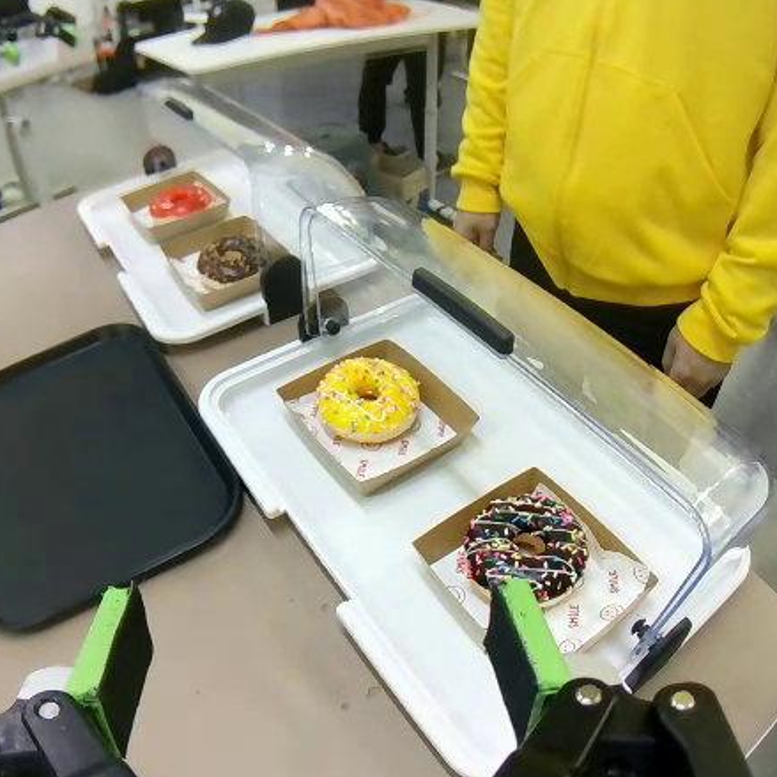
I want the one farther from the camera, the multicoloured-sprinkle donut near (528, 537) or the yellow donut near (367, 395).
the yellow donut
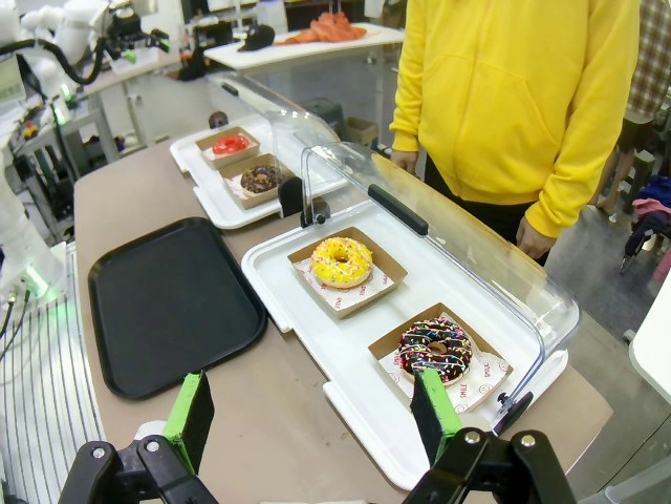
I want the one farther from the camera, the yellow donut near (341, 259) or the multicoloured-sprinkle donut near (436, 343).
the yellow donut
